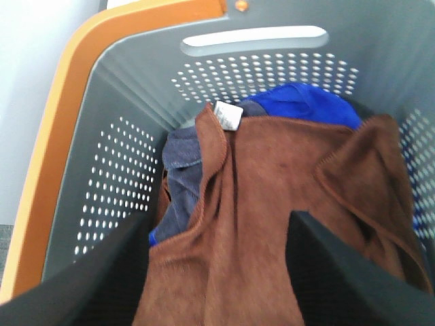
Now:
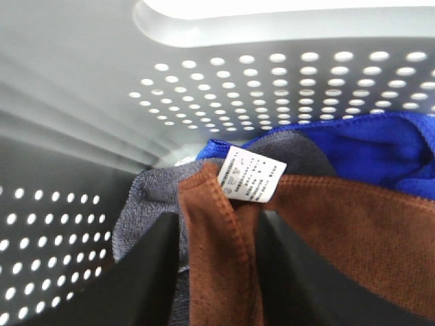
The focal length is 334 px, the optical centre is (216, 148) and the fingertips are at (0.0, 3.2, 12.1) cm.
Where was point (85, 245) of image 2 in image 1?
[147, 161]
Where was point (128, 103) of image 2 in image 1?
[170, 85]
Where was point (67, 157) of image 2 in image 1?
[141, 110]
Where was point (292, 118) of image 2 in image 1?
[247, 92]
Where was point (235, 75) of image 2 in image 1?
[217, 68]
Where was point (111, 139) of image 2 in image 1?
[159, 107]
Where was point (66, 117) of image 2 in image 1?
[143, 90]
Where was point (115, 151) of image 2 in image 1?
[161, 115]
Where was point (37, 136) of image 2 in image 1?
[130, 95]
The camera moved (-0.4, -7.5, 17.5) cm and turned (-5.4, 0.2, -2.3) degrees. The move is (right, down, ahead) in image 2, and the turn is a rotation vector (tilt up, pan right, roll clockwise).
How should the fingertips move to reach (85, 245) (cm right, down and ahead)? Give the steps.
In image 1: (147, 161)
Lens distortion: small
Corrected for the turn = (147, 161) rotated by (5.4, -0.2, 2.3) degrees = (146, 127)
Parallax in y = 127 - 245 = -118 px
Pixels from centre = 127 - 148 = -21 px
Depth = (focal length × move down - pixels from centre × move ahead) / parallax = (334 × (-7.5) - (-21) × 17.5) / (-118) = (-2505 - (-367.5)) / (-118) = -2137.5 / (-118) = 18.1 cm
Right of the camera = (x - centre x) × depth / focal length = (85 - 216) × 18.1 / 334 = -7.1 cm
Down from the camera = (y - centre y) × depth / focal length = (245 - 148) × 18.1 / 334 = 5.3 cm
Offset = (right, down, depth) - fingertips = (-7.1, 5.3, 18.1) - (0.0, 3.2, 12.1) = (-7.1, 2.1, 6.0) cm
Between the fingers? no
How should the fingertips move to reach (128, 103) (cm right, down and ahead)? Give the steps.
In image 1: (170, 85)
Lens distortion: small
Corrected for the turn = (170, 85) rotated by (5.4, -0.2, 2.3) degrees = (171, 50)
Parallax in y = 50 - 103 = -53 px
Pixels from centre = 50 - 148 = -98 px
Depth = (focal length × move down - pixels from centre × move ahead) / parallax = (334 × (-7.5) - (-98) × 17.5) / (-53) = (-2505 - (-1715)) / (-53) = -790 / (-53) = 14.9 cm
Right of the camera = (x - centre x) × depth / focal length = (128 - 216) × 14.9 / 334 = -3.9 cm
Down from the camera = (y - centre y) × depth / focal length = (103 - 148) × 14.9 / 334 = -2.0 cm
Offset = (right, down, depth) - fingertips = (-3.9, -2.0, 14.9) - (0.0, 3.2, 12.1) = (-3.9, -5.2, 2.8) cm
Between the fingers? no
